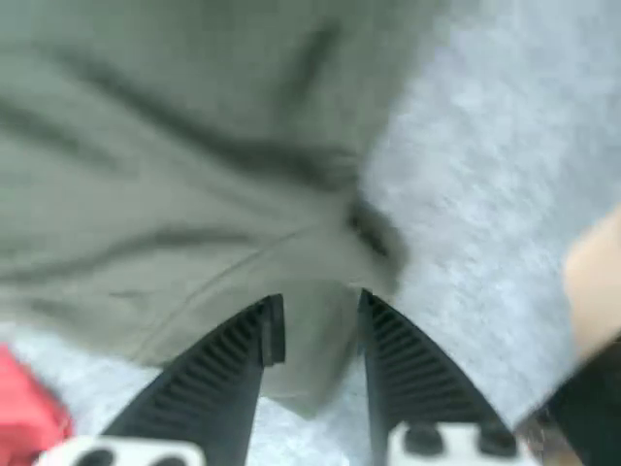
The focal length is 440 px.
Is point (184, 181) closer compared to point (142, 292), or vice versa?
point (184, 181)

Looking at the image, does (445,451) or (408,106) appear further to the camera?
(408,106)

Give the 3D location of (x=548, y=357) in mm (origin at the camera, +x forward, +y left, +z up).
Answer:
(230, -126, -65)

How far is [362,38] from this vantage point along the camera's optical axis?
0.579 feet

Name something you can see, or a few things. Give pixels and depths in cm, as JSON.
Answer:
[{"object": "olive shirt", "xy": [195, 146], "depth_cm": 19.3}]

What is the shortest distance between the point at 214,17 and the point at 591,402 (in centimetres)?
25.7

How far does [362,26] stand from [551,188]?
0.365ft

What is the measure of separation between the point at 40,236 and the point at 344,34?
0.551ft

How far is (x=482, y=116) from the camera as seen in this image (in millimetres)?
188

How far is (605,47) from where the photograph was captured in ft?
0.57

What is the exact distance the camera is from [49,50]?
17.8 centimetres

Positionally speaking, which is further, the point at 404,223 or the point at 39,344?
the point at 39,344

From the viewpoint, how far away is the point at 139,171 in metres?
0.20

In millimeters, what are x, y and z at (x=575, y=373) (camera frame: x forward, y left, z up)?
(232, -141, -74)

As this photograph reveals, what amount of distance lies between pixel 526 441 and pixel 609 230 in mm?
130

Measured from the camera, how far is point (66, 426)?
0.25 metres

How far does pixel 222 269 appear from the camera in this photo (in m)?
0.22

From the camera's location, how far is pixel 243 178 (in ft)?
0.65
